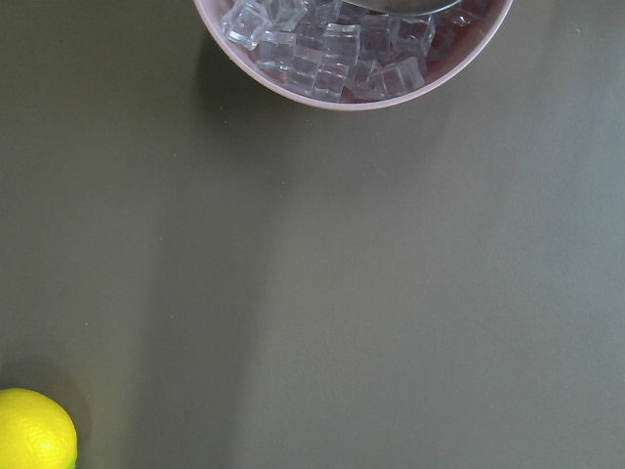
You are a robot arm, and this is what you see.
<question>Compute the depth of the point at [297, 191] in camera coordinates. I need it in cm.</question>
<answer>36.6 cm</answer>
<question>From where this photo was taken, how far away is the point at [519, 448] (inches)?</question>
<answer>14.7 in</answer>
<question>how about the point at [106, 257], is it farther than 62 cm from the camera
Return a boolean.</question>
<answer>false</answer>
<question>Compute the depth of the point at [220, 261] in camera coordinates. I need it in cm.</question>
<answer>37.1 cm</answer>
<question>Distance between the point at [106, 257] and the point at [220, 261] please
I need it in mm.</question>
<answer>94 mm</answer>
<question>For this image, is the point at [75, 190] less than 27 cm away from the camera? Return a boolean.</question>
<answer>false</answer>
